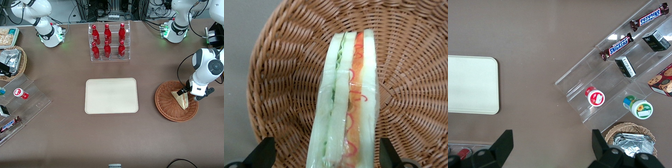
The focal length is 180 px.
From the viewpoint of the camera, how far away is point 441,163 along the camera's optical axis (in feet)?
0.730

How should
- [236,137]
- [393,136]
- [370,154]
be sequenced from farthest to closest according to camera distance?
[236,137] > [393,136] > [370,154]

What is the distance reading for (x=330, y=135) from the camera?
134mm

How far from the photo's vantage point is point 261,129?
0.202 metres

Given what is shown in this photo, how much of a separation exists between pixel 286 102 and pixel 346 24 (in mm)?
125

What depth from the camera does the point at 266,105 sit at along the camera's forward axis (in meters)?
0.209

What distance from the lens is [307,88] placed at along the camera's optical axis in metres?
0.234

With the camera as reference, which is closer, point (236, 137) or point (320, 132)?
point (320, 132)

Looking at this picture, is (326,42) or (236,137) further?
(236,137)

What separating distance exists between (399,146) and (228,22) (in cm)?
28.0

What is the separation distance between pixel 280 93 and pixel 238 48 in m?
0.086

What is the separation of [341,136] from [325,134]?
0.041 ft

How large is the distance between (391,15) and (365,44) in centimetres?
6.4

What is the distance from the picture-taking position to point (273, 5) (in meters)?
0.228

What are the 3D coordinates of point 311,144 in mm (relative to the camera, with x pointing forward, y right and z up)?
(136, -18, -46)

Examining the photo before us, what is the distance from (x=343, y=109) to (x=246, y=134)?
186 millimetres

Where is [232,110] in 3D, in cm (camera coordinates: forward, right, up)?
(25.6, -14.6, -3.7)

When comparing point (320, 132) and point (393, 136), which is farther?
point (393, 136)

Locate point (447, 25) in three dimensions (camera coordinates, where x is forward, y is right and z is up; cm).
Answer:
(20.1, 12.9, 6.8)

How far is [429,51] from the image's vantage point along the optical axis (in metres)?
0.211

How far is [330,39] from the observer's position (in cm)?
22.1

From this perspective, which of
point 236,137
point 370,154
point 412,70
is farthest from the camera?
point 236,137

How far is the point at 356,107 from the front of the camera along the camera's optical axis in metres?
0.146
